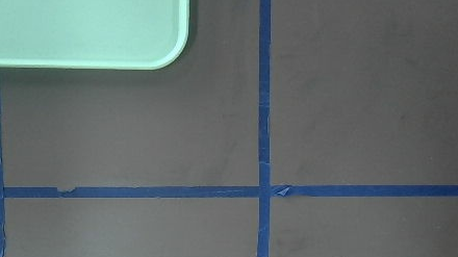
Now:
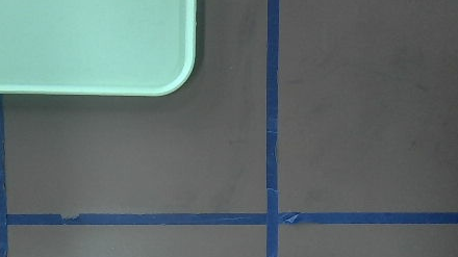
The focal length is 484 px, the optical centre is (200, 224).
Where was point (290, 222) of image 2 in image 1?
[282, 194]
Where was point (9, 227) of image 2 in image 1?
[6, 200]
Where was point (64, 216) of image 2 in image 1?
[60, 190]
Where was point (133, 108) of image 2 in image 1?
[128, 82]
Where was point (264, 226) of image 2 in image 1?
[257, 198]
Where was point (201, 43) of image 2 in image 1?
[194, 17]
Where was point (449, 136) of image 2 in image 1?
[437, 110]
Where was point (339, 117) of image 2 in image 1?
[330, 91]
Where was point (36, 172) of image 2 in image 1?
[33, 145]
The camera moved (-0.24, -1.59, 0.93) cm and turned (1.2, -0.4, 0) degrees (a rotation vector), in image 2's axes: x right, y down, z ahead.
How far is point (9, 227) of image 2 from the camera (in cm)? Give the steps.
Match in image 1: (6, 200)
Lens distortion: small
Without the rotation = (6, 200) rotated by (-1.2, 0.4, 0) degrees = (10, 210)
Shift in y = 210 - 227 = -17 px
Pixels from centre = 210 - 224 = -14 px
Depth = (focal length * move down - pixels from centre * move ahead) / shift = (484 * (-1.59) - (-14) * 0.93) / (-17) = (-769.56 - (-13.02)) / (-17) = -756.54 / (-17) = 44.5 cm
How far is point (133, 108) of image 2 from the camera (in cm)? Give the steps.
Match in image 1: (128, 82)
Lens distortion: small
Without the rotation = (128, 82) rotated by (-1.2, 0.4, 0) degrees = (132, 93)
Shift in y = 93 - 108 = -15 px
Pixels from centre = 93 - 224 = -131 px
Depth = (focal length * move down - pixels from centre * move ahead) / shift = (484 * (-1.59) - (-131) * 0.93) / (-15) = (-769.56 - (-121.83)) / (-15) = -647.73 / (-15) = 43.2 cm
